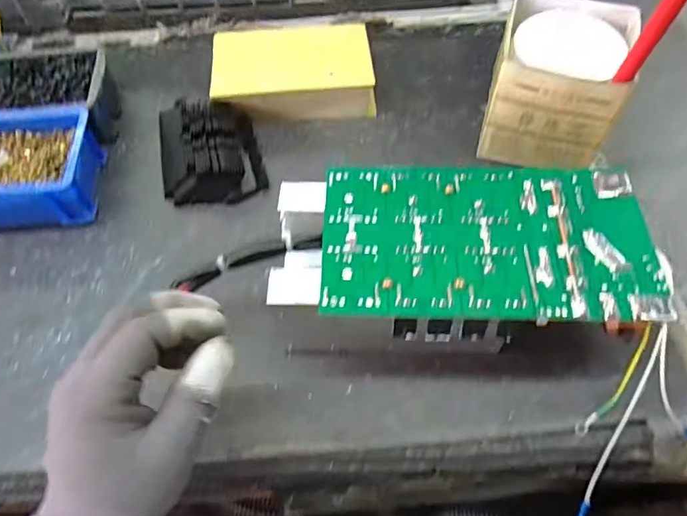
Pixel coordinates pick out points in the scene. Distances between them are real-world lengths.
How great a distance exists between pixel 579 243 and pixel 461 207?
8.4 cm

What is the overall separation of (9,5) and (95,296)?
18.02 inches

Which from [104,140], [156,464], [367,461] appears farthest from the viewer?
[104,140]

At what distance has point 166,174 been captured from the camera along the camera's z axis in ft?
1.60

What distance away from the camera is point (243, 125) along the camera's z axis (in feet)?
1.71

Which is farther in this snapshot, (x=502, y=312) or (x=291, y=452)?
(x=291, y=452)

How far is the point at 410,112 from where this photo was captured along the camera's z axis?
539 mm

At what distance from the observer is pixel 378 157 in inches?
19.79

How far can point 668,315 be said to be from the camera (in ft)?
1.01

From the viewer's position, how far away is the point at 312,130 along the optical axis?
52.7cm

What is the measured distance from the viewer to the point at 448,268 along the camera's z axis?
1.068ft

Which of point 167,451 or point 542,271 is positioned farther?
point 542,271

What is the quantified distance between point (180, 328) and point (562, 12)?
0.44m

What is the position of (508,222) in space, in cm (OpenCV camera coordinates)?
(11.8, -2.5, 34.7)

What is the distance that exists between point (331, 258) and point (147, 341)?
0.442 ft

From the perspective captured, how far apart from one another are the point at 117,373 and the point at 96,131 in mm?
346

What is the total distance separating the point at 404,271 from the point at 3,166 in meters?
0.39

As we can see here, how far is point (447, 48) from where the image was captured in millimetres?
607

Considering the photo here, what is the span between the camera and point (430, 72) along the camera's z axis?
583mm

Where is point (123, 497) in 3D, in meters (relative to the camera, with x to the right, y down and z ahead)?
(-0.101, 0.110, 0.223)

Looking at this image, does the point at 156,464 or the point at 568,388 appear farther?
the point at 568,388

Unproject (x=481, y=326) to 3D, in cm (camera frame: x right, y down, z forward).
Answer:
(9.2, 4.6, 32.4)

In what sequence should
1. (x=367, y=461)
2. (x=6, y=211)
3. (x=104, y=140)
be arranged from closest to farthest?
(x=367, y=461)
(x=6, y=211)
(x=104, y=140)
